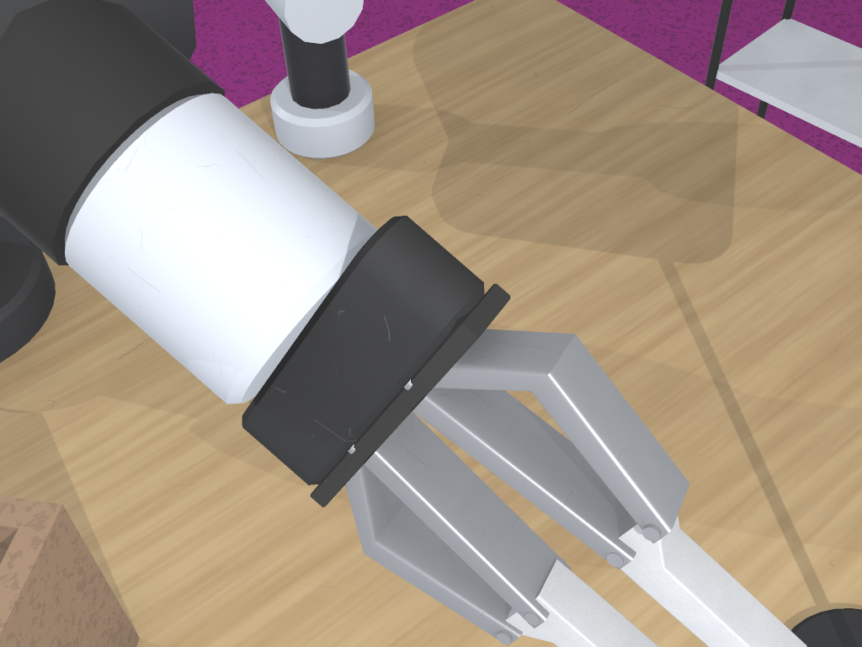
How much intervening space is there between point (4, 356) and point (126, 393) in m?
0.080

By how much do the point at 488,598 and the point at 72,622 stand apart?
7.72 inches

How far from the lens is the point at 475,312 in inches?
9.97

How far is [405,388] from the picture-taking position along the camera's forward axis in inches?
10.51

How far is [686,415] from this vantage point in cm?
55.2

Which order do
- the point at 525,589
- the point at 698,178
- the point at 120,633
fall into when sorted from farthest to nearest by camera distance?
the point at 698,178 → the point at 120,633 → the point at 525,589

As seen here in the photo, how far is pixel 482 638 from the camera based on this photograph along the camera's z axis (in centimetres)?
46.9

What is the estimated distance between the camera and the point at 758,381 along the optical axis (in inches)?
22.29

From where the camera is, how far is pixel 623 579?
487 mm

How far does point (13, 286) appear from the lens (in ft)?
1.923

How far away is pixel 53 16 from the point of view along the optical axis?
0.259m

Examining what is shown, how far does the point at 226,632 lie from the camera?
0.475 meters

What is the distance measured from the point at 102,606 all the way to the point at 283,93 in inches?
15.75

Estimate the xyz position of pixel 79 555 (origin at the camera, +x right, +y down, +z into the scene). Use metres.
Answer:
(-0.143, 0.094, 0.403)

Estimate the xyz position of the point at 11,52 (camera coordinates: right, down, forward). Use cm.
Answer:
(-10.7, -6.9, 25.4)

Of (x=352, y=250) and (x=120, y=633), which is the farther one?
(x=120, y=633)

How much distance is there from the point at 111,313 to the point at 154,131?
384mm

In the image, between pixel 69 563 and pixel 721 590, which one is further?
pixel 69 563

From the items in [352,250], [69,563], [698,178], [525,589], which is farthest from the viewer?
[698,178]

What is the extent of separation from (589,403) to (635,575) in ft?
0.172

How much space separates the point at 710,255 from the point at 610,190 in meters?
0.086

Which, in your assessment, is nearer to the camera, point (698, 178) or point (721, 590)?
point (721, 590)

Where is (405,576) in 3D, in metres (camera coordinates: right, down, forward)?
(-0.008, 0.078, 0.305)
